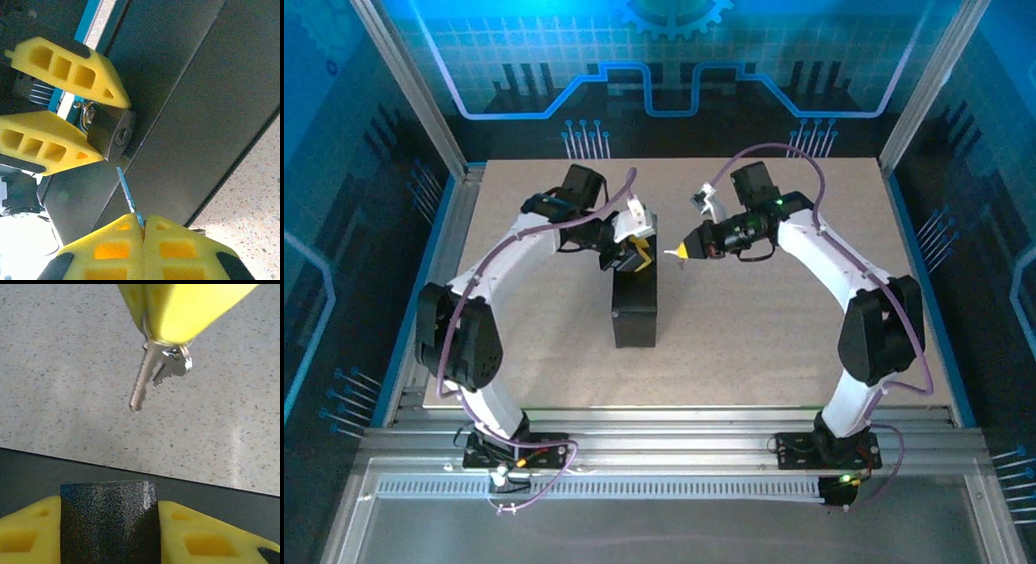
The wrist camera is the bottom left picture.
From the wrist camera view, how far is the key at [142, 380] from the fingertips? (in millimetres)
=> 47
